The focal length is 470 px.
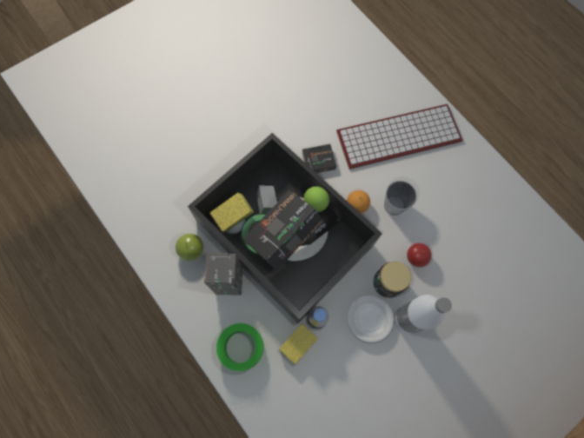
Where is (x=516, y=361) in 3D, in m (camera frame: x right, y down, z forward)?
(0.586, 0.371, 1.196)

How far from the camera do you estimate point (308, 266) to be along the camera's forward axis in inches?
49.74

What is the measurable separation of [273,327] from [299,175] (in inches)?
16.45

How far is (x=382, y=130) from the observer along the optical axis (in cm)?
137.7

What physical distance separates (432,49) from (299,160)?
176.2 cm

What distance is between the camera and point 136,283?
2179 mm

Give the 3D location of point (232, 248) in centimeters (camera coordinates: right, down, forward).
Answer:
(-14.7, 7.2, 115.6)

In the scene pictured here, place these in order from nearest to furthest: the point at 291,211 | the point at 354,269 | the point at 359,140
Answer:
the point at 291,211 → the point at 354,269 → the point at 359,140

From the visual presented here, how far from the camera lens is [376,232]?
1.173 metres

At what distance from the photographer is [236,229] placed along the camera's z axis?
4.086 ft

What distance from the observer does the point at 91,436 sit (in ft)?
6.499

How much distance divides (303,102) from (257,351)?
0.743m

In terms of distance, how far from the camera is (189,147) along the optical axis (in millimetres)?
1371

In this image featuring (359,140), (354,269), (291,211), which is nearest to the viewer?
(291,211)

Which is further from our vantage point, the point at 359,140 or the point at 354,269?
the point at 359,140

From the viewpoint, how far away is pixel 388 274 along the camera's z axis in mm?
1164

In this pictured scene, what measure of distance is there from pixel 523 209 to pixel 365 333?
58.9 centimetres

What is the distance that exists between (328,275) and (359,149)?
38.5 cm

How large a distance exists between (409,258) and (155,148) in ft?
2.584

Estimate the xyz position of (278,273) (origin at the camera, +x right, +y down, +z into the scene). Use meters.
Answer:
(-0.036, 0.147, 1.257)

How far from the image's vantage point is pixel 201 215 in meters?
1.182

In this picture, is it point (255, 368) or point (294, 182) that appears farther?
point (294, 182)
